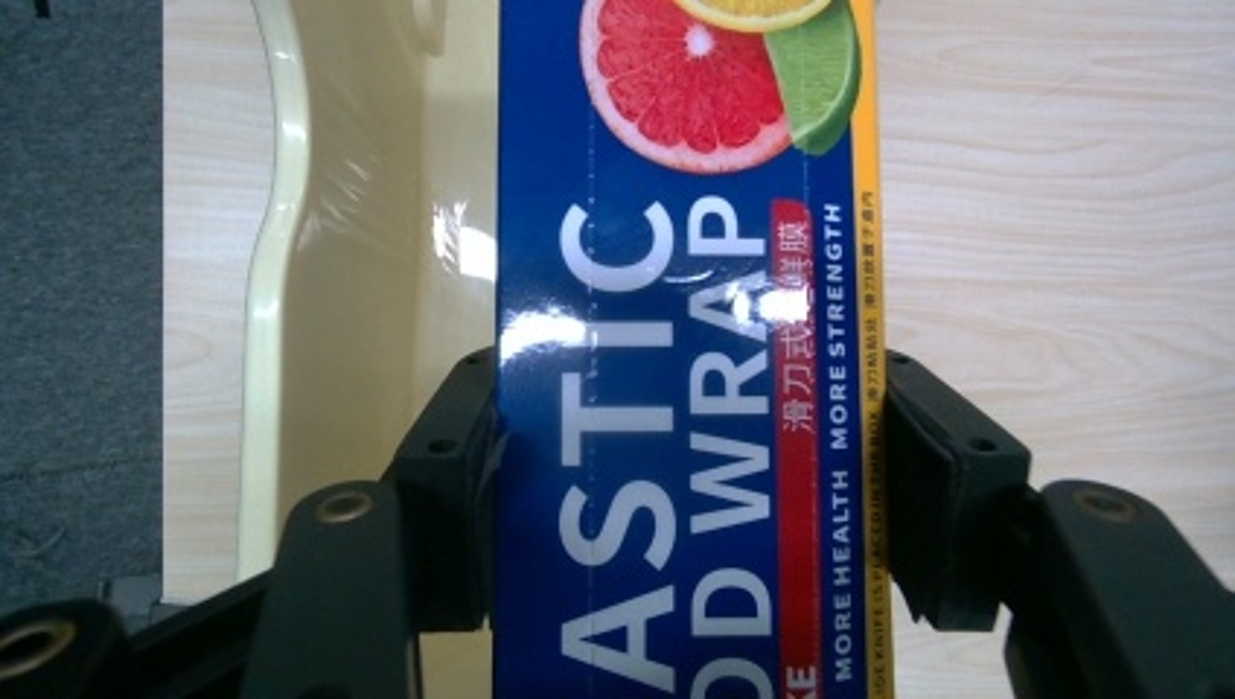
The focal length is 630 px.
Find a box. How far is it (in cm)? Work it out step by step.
Position in the image: (691, 586)
Edge pixels: (499, 349), (881, 349)
Span in the image = 881 − 499 = 382 px
Physical span ≈ 5.2 cm
Distance = focal length × physical span ÷ span in the image = 630 × 5.2 ÷ 382 = 8.6 cm
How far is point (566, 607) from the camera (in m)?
0.082
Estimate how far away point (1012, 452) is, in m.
0.072
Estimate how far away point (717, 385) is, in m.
0.085
